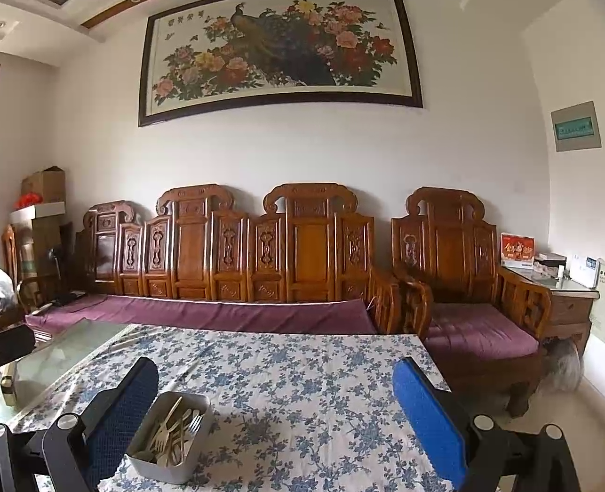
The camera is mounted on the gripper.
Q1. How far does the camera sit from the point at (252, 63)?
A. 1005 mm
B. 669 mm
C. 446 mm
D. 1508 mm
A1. D

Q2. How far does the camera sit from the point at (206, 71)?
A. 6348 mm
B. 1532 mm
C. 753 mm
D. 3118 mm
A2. B

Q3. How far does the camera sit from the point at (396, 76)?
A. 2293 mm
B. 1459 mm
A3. B

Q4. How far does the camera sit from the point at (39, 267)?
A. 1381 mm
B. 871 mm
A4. A

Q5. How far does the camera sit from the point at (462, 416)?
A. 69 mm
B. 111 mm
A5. A

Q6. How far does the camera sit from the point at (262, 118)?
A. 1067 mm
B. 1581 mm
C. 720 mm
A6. B

